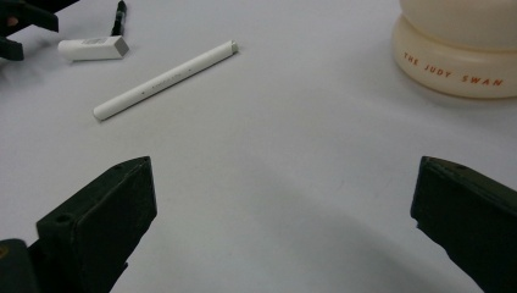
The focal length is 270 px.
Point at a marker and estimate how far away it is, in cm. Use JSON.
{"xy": [221, 51], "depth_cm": 25.1}
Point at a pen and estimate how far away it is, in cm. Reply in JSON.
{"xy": [118, 29], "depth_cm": 34.7}
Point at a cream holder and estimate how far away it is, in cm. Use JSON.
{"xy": [455, 34], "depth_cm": 13.9}
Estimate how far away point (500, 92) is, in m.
0.149
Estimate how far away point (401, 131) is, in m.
0.162
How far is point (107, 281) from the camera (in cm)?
6.5
